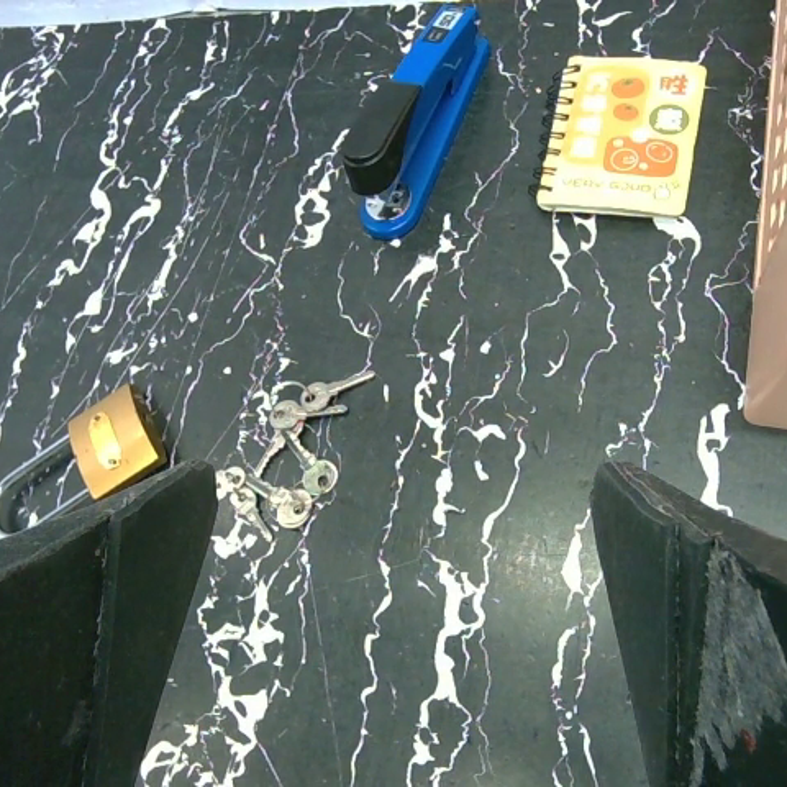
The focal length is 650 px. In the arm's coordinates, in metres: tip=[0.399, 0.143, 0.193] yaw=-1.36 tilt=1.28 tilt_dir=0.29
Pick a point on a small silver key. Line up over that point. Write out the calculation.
Small silver key: at (317, 394)
Spot straight below the gripper: (511, 569)
Error right in the picture ≈ -0.103 m
Error up in the picture ≈ 0.099 m
Picture right, in the arm's axes = (cos(yaw), sin(yaw)) = (cos(-1.36), sin(-1.36)) = (0.209, -0.978)
Picture up, in the arm's axes = (-sin(yaw), cos(yaw)) = (0.978, 0.209)
Move = error right × picture right + error up × picture up = -0.103 × (0.209, -0.978) + 0.099 × (0.978, 0.209) = (0.075, 0.121) m
Goal = tip + move = (0.399, 0.143) + (0.075, 0.121) = (0.474, 0.264) m
Length of the move = √(0.075² + 0.121²) = 0.142 m
Lined up before the move (within 0.02 m)? 0.142 ≥ 0.02, so no
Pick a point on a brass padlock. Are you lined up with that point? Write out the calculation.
Brass padlock: at (113, 443)
Spot straight below the gripper: (511, 569)
Error right in the picture ≈ -0.220 m
Error up in the picture ≈ 0.076 m
Picture right, in the arm's axes = (cos(yaw), sin(yaw)) = (cos(-1.36), sin(-1.36)) = (0.209, -0.978)
Picture up, in the arm's axes = (-sin(yaw), cos(yaw)) = (0.978, 0.209)
Move = error right × picture right + error up × picture up = -0.220 × (0.209, -0.978) + 0.076 × (0.978, 0.209) = (0.028, 0.231) m
Goal = tip + move = (0.399, 0.143) + (0.028, 0.231) = (0.427, 0.374) m
Length of the move = √(0.028² + 0.231²) = 0.233 m
Lined up (within 0.02 m)? 0.233 ≥ 0.02, so no
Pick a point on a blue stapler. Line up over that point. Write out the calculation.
Blue stapler: at (400, 135)
Spot straight below the gripper: (511, 569)
Error right in the picture ≈ -0.039 m
Error up in the picture ≈ 0.222 m
Picture right, in the arm's axes = (cos(yaw), sin(yaw)) = (cos(-1.36), sin(-1.36)) = (0.209, -0.978)
Picture up, in the arm's axes = (-sin(yaw), cos(yaw)) = (0.978, 0.209)
Move = error right × picture right + error up × picture up = -0.039 × (0.209, -0.978) + 0.222 × (0.978, 0.209) = (0.209, 0.085) m
Goal = tip + move = (0.399, 0.143) + (0.209, 0.085) = (0.608, 0.228) m
Length of the move = √(0.209² + 0.085²) = 0.226 m
Lined up before the move (within 0.02 m)? 0.226 ≥ 0.02, so no
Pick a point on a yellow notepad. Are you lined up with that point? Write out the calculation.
Yellow notepad: at (623, 130)
Spot straight below the gripper: (511, 569)
Error right in the picture ≈ 0.080 m
Error up in the picture ≈ 0.234 m
Picture right, in the arm's axes = (cos(yaw), sin(yaw)) = (cos(-1.36), sin(-1.36)) = (0.209, -0.978)
Picture up, in the arm's axes = (-sin(yaw), cos(yaw)) = (0.978, 0.209)
Move = error right × picture right + error up × picture up = 0.080 × (0.209, -0.978) + 0.234 × (0.978, 0.209) = (0.246, -0.029) m
Goal = tip + move = (0.399, 0.143) + (0.246, -0.029) = (0.645, 0.114) m
Length of the move = √(0.246² + (-0.029)²) = 0.248 m
Lined up (within 0.02 m)? 0.248 ≥ 0.02, so no
